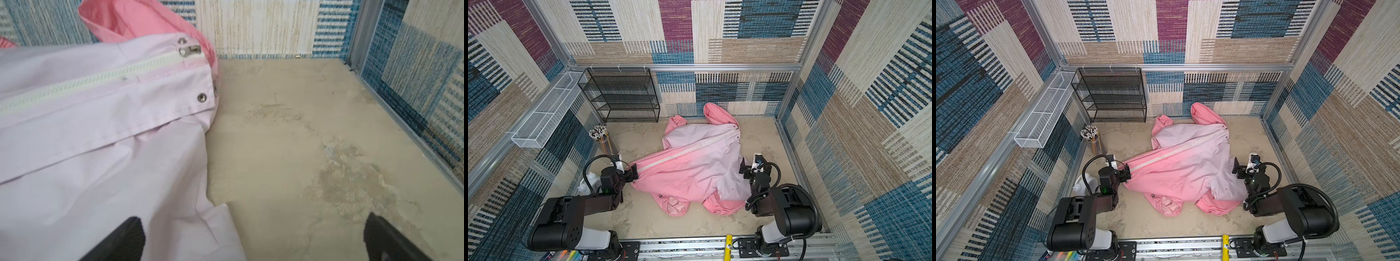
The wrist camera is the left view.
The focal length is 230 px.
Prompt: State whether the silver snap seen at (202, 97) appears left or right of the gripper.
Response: Left

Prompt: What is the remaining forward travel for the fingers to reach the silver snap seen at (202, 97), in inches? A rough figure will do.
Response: 7 in

